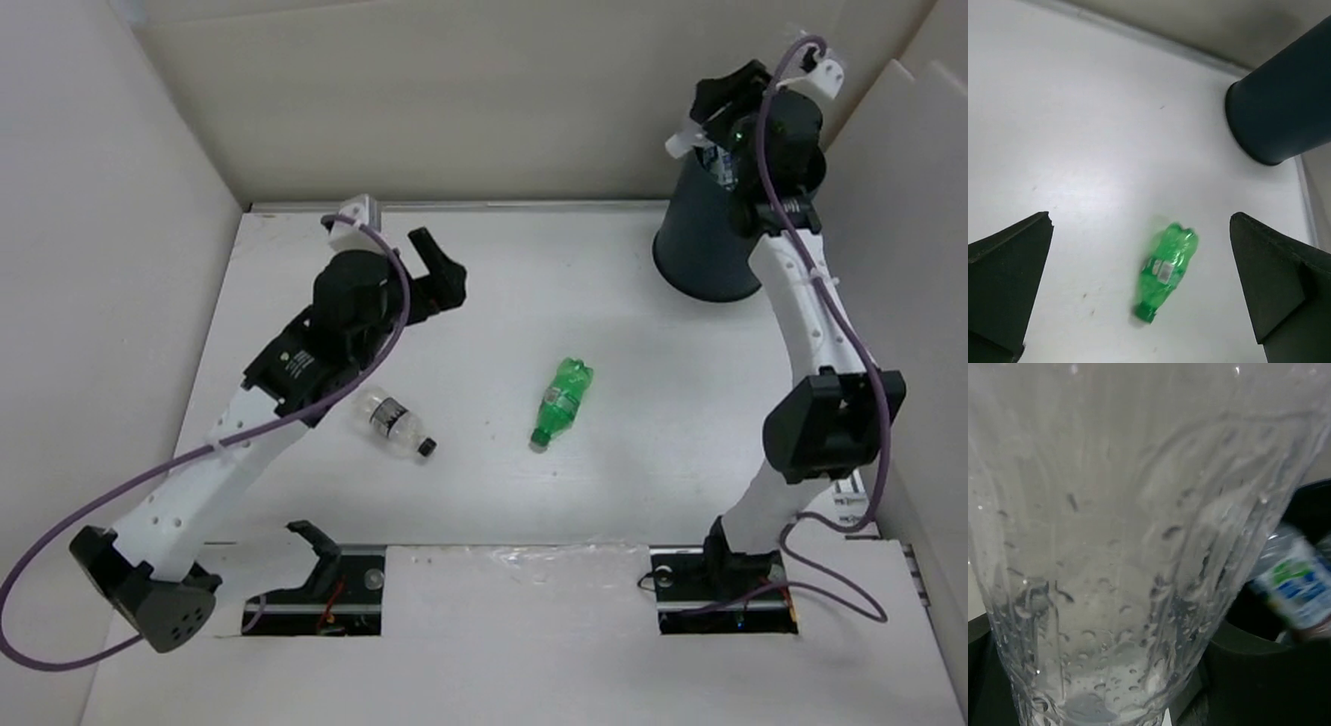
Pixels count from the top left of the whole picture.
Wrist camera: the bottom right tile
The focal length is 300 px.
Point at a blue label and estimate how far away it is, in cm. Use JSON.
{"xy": [1301, 584], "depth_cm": 26.5}
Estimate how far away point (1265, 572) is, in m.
0.27
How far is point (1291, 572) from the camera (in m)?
0.26
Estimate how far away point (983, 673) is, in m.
0.07
